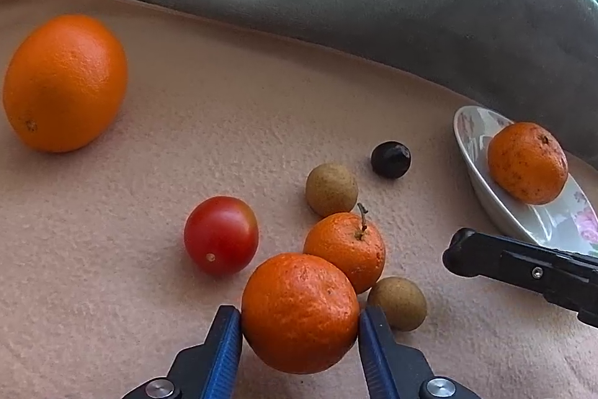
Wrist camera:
> width of the small red tomato at column 223, row 229, in centimetres? Return JSON.
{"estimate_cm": 3.0}
> Of the two, the plate and the small red tomato at column 223, row 229, which one is farther back? Return JSON.
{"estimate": "plate"}
> Need the closer of the big orange at column 67, row 72 and the grey blanket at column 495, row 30 to the camera. Return JSON.
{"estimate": "big orange"}
